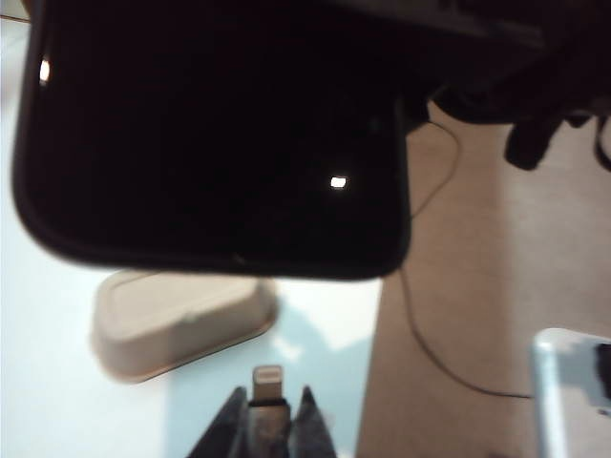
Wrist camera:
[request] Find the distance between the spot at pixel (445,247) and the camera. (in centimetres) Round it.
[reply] 150 centimetres.
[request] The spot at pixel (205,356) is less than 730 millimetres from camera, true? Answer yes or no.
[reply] Yes.
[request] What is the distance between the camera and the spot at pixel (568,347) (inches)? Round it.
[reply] 18 inches.
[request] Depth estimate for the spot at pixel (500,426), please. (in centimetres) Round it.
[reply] 114 centimetres.
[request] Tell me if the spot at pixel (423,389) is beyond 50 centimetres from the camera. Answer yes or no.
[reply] Yes.
